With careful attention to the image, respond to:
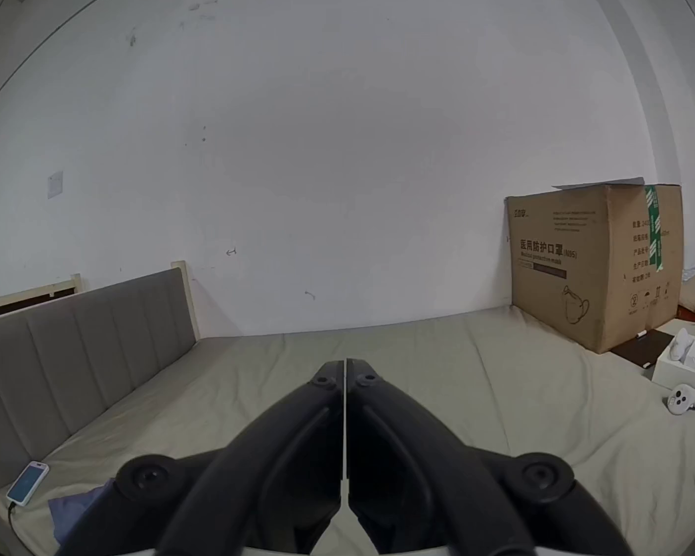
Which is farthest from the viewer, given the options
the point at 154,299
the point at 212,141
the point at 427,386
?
the point at 212,141

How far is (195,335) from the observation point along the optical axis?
120.1 cm

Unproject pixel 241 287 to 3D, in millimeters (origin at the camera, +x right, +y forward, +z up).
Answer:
(-478, 1216, -51)

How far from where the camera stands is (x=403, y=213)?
113.9 cm

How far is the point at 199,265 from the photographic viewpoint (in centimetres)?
120.3

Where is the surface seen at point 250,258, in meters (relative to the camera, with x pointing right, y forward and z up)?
(-0.428, 1.191, 0.080)

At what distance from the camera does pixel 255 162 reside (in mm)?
1111

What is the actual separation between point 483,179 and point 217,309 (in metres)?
1.36

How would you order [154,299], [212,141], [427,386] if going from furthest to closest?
1. [212,141]
2. [154,299]
3. [427,386]

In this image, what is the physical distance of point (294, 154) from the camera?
110.2cm

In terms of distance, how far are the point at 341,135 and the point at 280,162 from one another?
285mm

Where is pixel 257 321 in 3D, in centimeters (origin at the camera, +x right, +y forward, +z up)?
(-40.9, 124.3, -20.5)

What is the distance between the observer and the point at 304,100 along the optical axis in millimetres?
1052

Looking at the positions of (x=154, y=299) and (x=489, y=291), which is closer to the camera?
(x=154, y=299)

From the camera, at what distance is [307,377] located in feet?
2.70

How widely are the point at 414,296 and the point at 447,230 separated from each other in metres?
0.32

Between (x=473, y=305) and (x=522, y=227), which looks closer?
(x=522, y=227)

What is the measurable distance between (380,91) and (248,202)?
2.517ft

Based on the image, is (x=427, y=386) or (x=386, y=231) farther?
(x=386, y=231)

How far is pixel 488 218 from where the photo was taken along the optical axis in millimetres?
1133

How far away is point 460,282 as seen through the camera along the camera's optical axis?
1.19 meters

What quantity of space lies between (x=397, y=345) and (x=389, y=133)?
856 millimetres

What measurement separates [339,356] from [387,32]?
1432 mm
